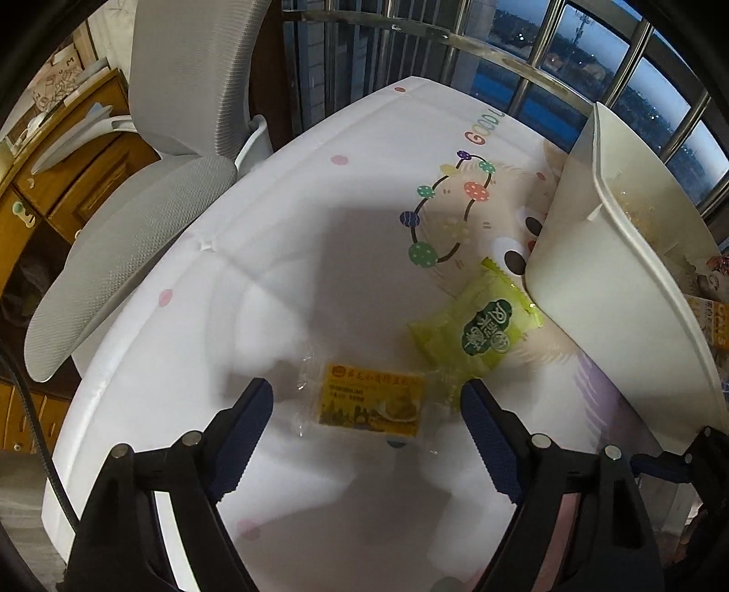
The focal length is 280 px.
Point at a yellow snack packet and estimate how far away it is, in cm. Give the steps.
Location: (372, 402)
Edges: (319, 392), (421, 408)
Size in pixels = √((421 - 319)² + (408 - 392)²) = 103 px
Real size ≈ 4.1 cm
Depth = focal length × real size / size in pixels = 280 × 4.1 / 103 = 11.1 cm
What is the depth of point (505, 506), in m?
0.11
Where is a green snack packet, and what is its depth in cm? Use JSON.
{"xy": [479, 330], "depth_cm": 12.5}
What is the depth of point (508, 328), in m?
0.13
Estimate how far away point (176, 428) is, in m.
0.11
